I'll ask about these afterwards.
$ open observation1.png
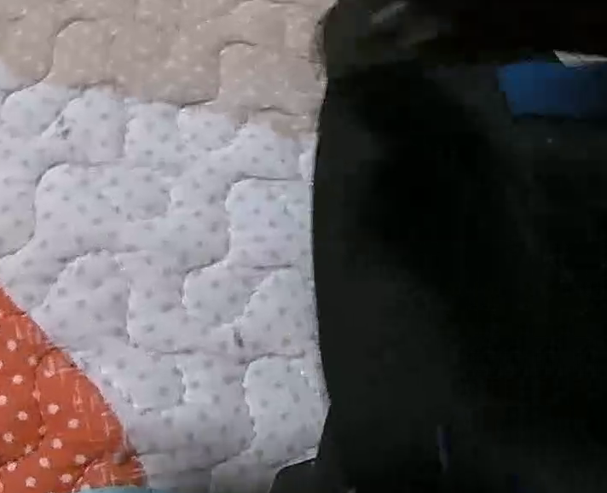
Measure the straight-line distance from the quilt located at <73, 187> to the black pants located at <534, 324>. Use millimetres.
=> 133mm
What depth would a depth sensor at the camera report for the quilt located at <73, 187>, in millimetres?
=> 116mm
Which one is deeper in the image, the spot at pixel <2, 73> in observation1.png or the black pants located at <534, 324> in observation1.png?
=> the black pants located at <534, 324> in observation1.png
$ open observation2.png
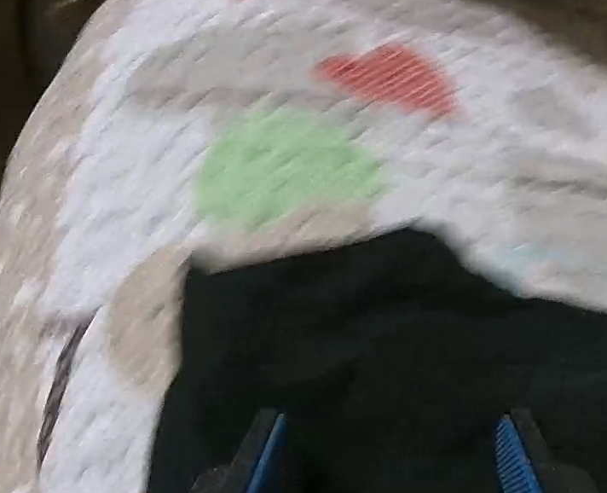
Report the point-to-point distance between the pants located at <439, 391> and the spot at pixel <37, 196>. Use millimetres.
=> 220mm
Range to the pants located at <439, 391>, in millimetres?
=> 186mm
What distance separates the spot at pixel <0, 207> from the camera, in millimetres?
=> 278mm
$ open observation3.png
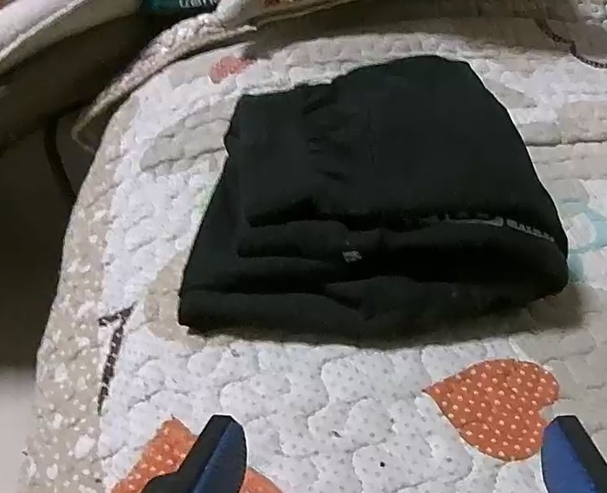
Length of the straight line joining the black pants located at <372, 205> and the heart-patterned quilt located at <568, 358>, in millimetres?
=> 125mm
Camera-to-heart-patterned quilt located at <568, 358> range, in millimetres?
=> 233mm
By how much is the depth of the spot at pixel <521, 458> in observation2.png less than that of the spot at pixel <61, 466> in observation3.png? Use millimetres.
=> 137mm
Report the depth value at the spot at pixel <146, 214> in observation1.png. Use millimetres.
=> 121mm
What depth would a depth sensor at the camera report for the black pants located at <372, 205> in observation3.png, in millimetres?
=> 231mm
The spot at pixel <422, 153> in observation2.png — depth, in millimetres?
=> 297mm
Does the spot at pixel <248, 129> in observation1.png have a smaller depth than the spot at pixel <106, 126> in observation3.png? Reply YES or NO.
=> YES
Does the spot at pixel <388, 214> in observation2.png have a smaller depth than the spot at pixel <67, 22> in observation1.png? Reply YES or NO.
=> NO
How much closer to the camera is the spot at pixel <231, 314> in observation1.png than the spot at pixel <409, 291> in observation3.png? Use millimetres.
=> 113mm
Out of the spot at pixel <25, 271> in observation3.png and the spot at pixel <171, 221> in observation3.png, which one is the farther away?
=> the spot at pixel <25, 271> in observation3.png
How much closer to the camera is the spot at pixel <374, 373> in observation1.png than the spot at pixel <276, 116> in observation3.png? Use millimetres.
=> 176mm
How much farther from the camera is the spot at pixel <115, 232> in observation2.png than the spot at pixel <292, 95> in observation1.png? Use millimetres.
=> 81mm
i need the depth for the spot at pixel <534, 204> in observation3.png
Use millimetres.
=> 232mm
